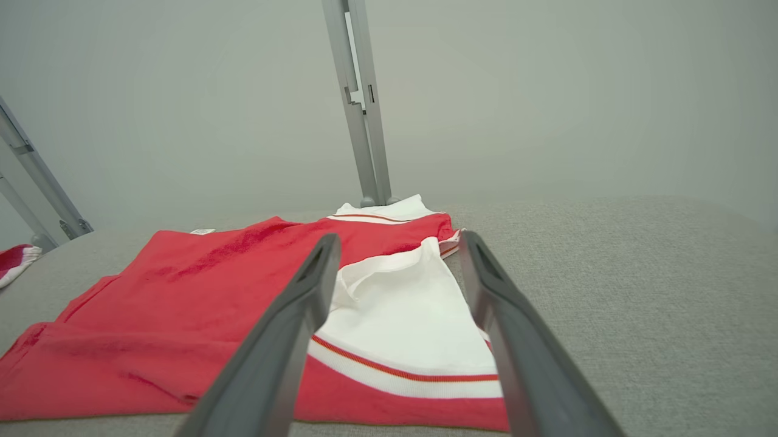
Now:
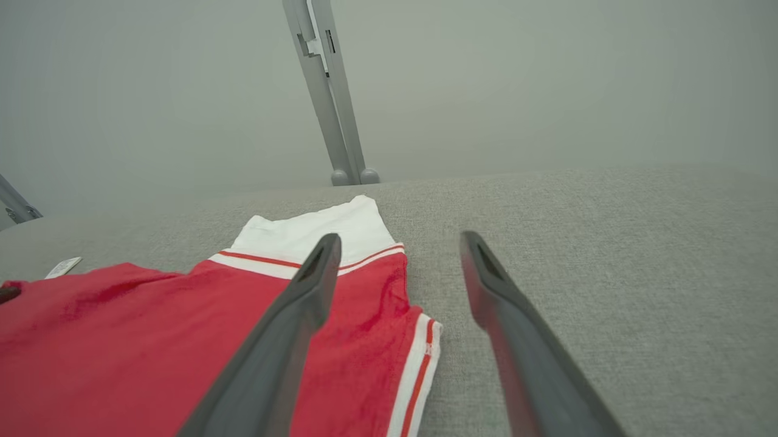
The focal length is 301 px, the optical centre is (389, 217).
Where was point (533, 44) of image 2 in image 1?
[536, 100]
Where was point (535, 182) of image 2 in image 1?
[538, 207]
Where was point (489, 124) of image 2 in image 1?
[500, 162]
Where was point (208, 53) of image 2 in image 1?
[268, 98]
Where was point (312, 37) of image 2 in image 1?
[356, 89]
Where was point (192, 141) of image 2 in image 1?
[243, 169]
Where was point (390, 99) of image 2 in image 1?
[417, 139]
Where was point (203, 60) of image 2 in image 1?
[264, 103]
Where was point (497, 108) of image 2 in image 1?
[507, 150]
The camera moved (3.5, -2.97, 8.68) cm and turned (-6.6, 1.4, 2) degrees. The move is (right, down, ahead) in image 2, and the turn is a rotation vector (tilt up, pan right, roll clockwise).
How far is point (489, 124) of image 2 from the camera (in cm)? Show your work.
Match in image 1: (500, 162)
Lens distortion: small
Without the rotation = (500, 162) rotated by (6.6, -1.4, -2) degrees = (492, 122)
Disparity in x = 492 - 489 = 3 px, too small to triangulate
Estimated depth ≈ 55.0 cm
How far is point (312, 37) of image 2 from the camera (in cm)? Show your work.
Match in image 1: (356, 89)
Lens distortion: small
Without the rotation = (356, 89) rotated by (6.6, -1.4, -2) degrees = (341, 47)
Disparity in x = 341 - 312 = 29 px
Pixels from centre = 341 - 389 = -48 px
Depth = (focal length * move right - pixels from centre * move ahead) / disparity = (301 * 3.5 - (-48) * 8.68) / 29 = (1053.5 - (-416.64)) / 29 = 1470.14 / 29 = 50.7 cm
